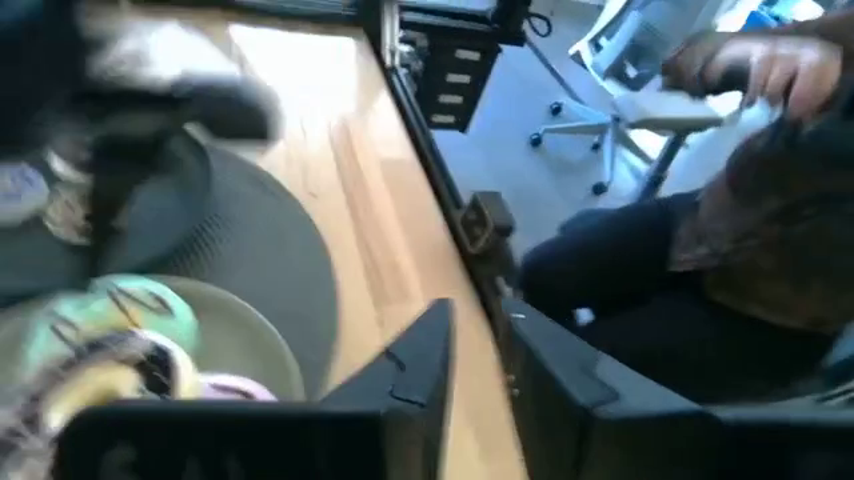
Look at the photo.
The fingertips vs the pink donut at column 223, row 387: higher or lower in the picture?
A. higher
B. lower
A.
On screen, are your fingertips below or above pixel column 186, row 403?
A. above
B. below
A.
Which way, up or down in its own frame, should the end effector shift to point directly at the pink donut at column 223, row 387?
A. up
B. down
B.
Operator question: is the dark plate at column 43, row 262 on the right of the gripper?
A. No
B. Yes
A.
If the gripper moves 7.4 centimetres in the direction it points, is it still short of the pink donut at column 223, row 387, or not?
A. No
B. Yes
B.
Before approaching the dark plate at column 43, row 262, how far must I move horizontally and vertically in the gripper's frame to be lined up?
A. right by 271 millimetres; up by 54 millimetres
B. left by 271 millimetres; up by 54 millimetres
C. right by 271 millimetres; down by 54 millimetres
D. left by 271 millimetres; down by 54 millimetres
D.
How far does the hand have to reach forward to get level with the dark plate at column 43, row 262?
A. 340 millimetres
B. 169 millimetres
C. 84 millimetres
B.
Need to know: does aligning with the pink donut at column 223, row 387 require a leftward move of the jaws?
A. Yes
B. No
A.
